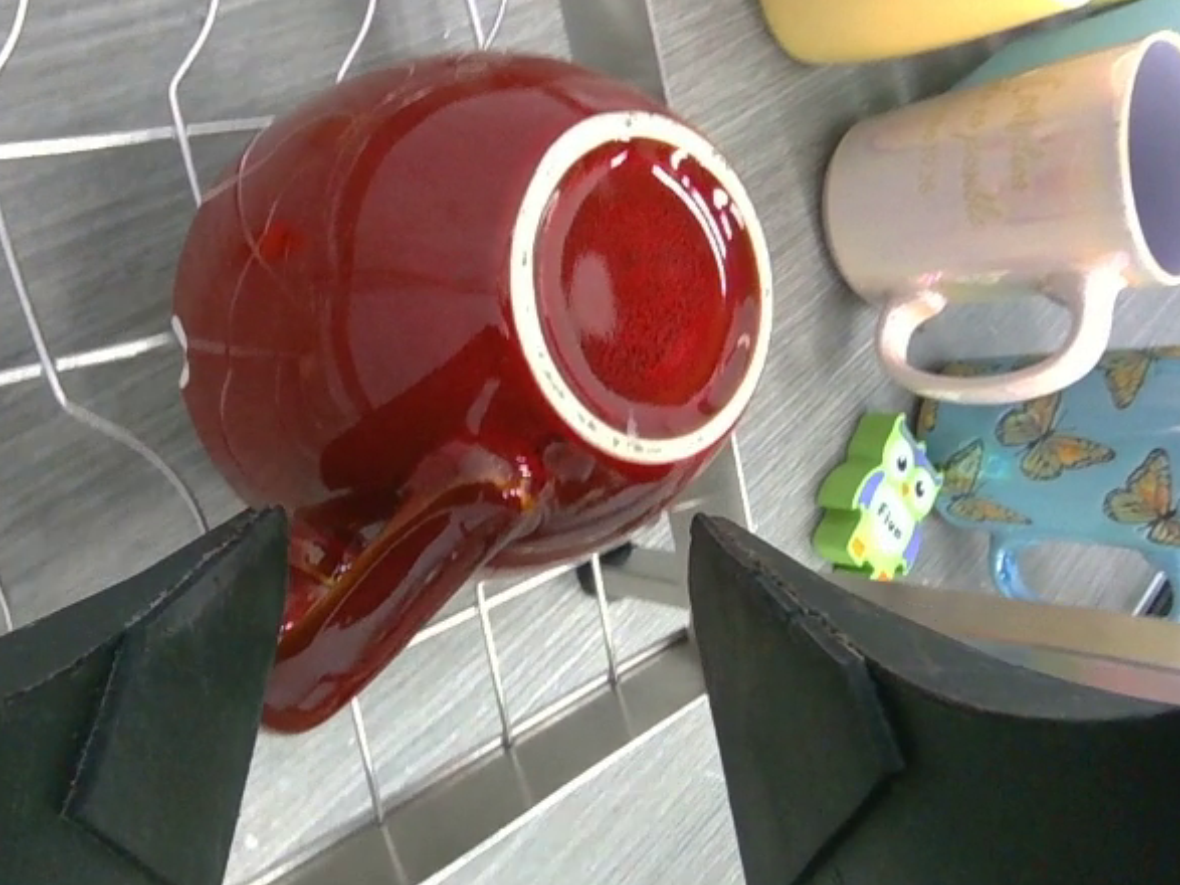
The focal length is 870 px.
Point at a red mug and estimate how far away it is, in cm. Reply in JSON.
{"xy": [473, 282], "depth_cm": 12.0}
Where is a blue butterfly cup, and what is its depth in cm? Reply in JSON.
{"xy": [1118, 463], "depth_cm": 34.1}
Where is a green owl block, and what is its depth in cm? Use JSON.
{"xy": [881, 483], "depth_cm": 37.1}
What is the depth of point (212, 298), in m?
0.15
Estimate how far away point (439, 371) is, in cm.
12.3
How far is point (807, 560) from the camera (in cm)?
37.0
